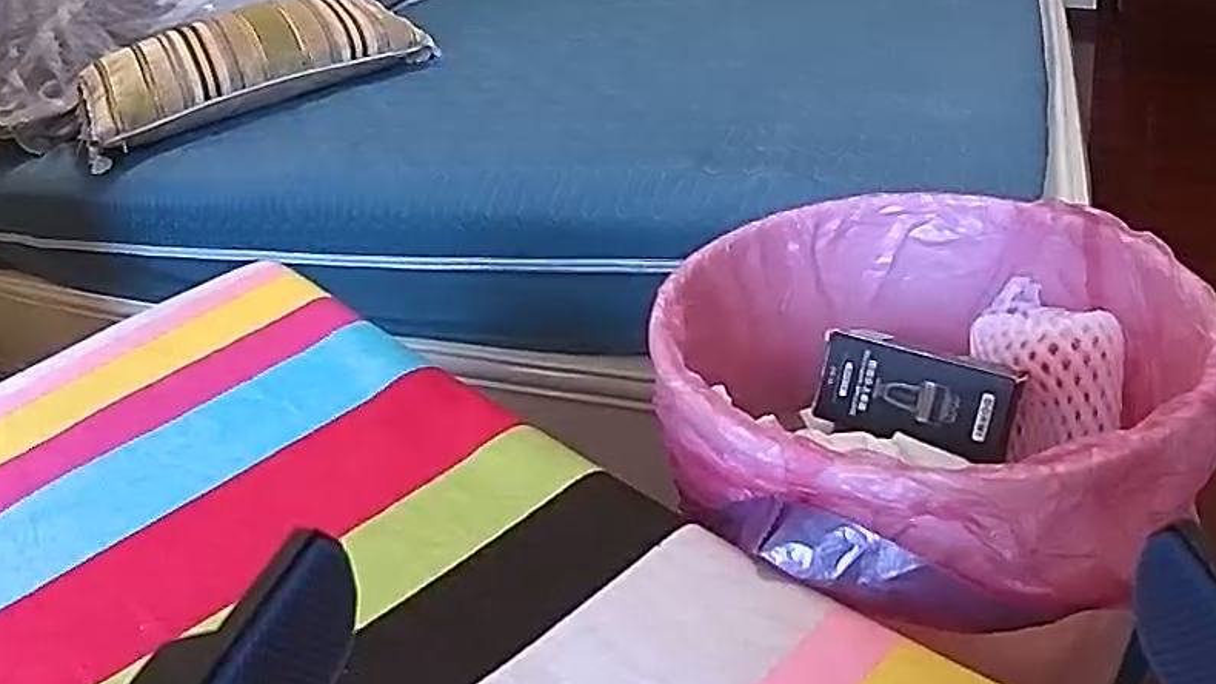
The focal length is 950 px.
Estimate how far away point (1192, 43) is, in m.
3.478
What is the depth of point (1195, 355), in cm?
34.9
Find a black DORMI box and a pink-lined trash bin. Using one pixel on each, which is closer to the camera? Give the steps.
Black DORMI box: pixel (882, 387), depth ≈ 39.5 cm
Pink-lined trash bin: pixel (1010, 567), depth ≈ 27.3 cm
Comparison: 27.3 < 39.5
Closer to the camera: pink-lined trash bin
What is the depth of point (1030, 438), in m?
0.406
